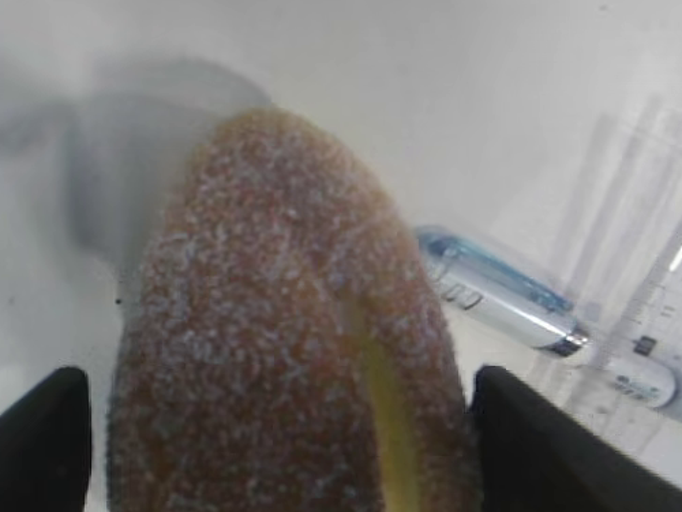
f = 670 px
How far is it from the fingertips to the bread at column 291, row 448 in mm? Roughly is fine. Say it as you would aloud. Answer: twenty-six millimetres
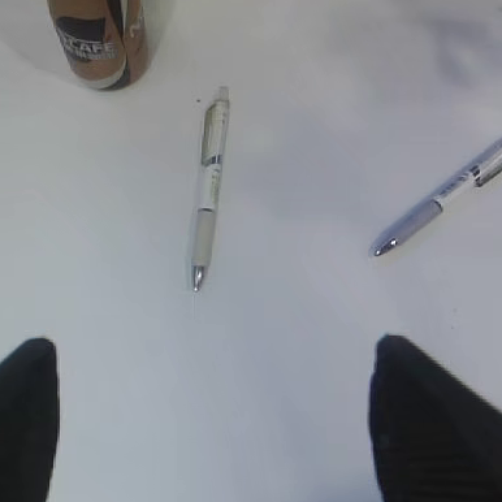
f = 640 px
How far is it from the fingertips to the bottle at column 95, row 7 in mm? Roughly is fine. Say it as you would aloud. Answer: three hundred millimetres
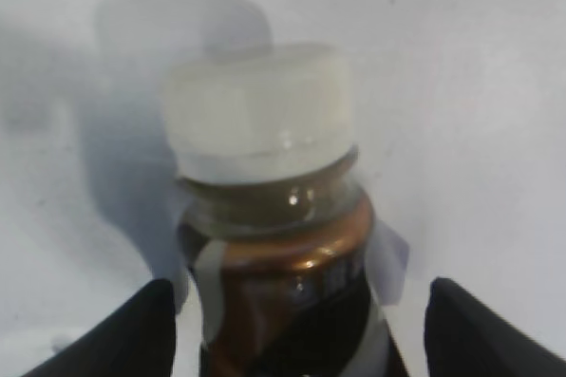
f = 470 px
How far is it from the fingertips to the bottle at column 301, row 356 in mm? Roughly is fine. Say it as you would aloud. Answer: forty-three millimetres
